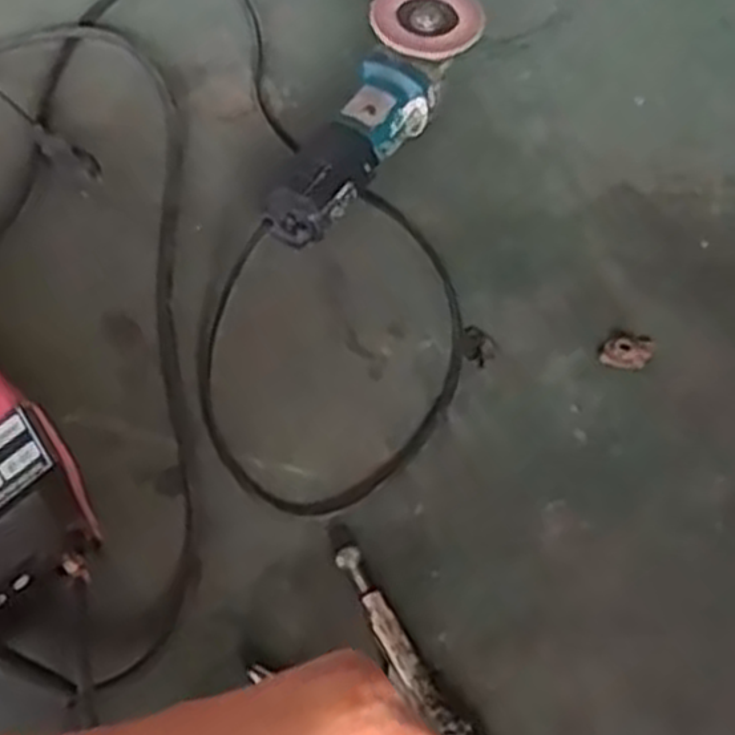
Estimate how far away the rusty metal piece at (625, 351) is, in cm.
83.8
